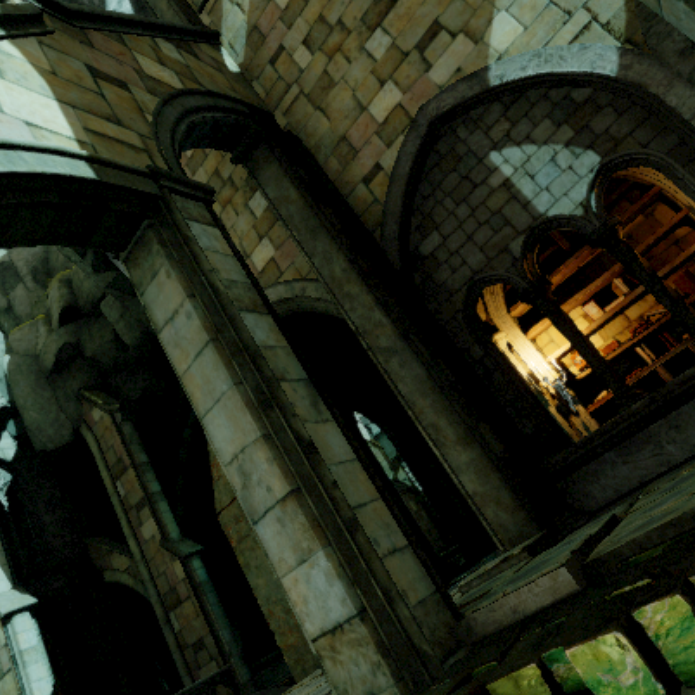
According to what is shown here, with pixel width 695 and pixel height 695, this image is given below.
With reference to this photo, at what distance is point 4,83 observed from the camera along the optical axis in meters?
4.50

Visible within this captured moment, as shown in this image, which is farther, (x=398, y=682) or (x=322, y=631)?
(x=322, y=631)

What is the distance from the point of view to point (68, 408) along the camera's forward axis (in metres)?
22.0

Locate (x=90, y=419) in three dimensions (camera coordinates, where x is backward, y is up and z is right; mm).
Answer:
(-21849, -2987, -10572)

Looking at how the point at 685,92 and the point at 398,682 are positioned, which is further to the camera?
the point at 685,92

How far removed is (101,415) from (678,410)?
20.5 m

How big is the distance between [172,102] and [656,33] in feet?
18.2

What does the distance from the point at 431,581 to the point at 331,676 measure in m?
0.95

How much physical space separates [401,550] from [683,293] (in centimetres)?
768

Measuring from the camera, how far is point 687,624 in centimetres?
209

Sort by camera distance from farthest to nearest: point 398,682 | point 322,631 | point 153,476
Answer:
point 153,476
point 322,631
point 398,682

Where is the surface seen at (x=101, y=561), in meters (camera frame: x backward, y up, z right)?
(-21.21, -8.64, -9.97)

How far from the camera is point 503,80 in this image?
7.36 meters

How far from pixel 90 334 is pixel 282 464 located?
21.2 m

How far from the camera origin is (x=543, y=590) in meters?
3.43

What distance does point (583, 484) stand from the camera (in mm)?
6481

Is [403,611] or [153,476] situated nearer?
[403,611]

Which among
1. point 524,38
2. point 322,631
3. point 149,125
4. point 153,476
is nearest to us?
point 322,631

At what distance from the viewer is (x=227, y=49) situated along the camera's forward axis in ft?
34.2

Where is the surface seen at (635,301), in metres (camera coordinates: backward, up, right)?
(-9.80, 0.74, 4.84)

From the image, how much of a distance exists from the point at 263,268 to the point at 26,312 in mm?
19952

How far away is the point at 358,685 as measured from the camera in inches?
136

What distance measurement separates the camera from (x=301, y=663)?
8.19 meters
